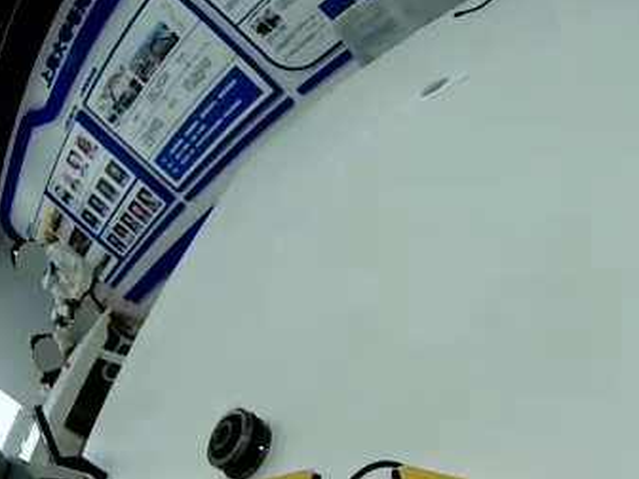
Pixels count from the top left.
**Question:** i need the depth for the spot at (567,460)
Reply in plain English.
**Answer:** Around 96 mm.

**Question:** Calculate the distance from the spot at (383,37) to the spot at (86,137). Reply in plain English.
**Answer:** roughly 2614 mm

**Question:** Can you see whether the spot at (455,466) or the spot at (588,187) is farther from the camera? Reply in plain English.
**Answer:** It's the spot at (588,187).

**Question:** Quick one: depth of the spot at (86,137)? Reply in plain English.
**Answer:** Roughly 2680 mm from the viewpoint.

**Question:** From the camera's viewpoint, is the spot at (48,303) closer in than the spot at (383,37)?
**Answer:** No.

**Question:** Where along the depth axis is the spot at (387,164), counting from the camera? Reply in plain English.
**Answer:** Estimated at 390 mm.

